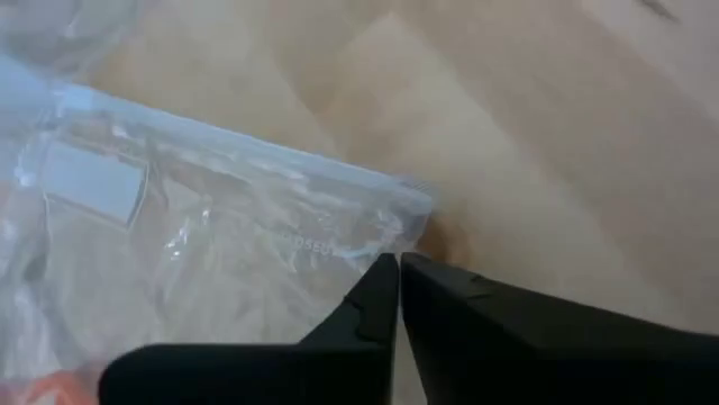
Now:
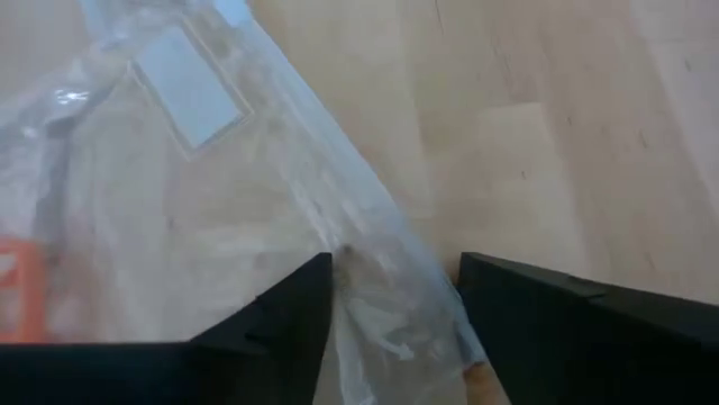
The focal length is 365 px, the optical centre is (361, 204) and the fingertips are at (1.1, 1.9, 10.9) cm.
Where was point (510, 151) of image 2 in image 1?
[385, 69]
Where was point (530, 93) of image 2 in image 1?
[379, 9]
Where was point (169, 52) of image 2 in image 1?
[66, 167]
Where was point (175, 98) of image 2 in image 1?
[92, 196]
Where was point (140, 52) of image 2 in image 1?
[45, 180]
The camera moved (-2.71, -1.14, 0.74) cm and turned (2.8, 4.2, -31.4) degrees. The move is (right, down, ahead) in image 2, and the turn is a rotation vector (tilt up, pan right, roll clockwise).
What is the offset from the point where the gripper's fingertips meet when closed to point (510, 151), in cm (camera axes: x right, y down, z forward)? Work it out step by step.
In image 1: (385, 69)
Lens distortion: small
Corrected for the turn = (385, 69) rotated by (-2.8, -4.2, 31.4) degrees = (420, 113)
Disparity in x = 420 - 510 = -90 px
Pixels from centre = 420 - 361 = 59 px
Depth = (focal length * move right - pixels from centre * move ahead) / disparity = (365 * (-2.71) - 59 * 0.74) / (-90) = (-989.15 - 43.66) / (-90) = -1032.81 / (-90) = 11.5 cm
Right of the camera = (x - centre x) * depth / focal length = (510 - 361) * 11.5 / 365 = 4.7 cm
Down from the camera = (y - centre y) * depth / focal length = (151 - 204) * 11.5 / 365 = -1.7 cm
Offset = (right, down, depth) - fingertips = (4.7, -1.7, 11.5) - (1.1, 1.9, 10.9) = (3.6, -3.6, 0.6) cm
Would closing now pinch that exact spot? no
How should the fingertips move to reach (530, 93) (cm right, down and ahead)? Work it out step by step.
In image 1: (379, 9)
Lens distortion: small
Corrected for the turn = (379, 9) rotated by (-2.8, -4.2, 31.4) degrees = (444, 62)
Disparity in x = 444 - 530 = -86 px
Pixels from centre = 444 - 361 = 83 px
Depth = (focal length * move right - pixels from centre * move ahead) / disparity = (365 * (-2.71) - 83 * 0.74) / (-86) = (-989.15 - 61.42) / (-86) = -1050.57 / (-86) = 12.2 cm
Right of the camera = (x - centre x) * depth / focal length = (530 - 361) * 12.2 / 365 = 5.6 cm
Down from the camera = (y - centre y) * depth / focal length = (93 - 204) * 12.2 / 365 = -3.7 cm
Offset = (right, down, depth) - fingertips = (5.6, -3.7, 12.2) - (1.1, 1.9, 10.9) = (4.5, -5.6, 1.3) cm
Would closing now pinch that exact spot? no
